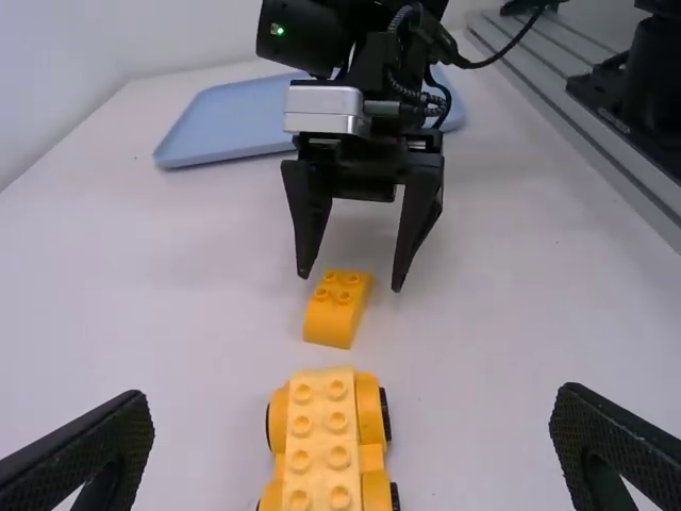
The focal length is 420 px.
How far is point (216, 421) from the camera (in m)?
0.239
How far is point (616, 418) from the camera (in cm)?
7.4
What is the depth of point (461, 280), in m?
0.298
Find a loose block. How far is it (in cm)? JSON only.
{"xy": [337, 309], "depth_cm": 26.3}
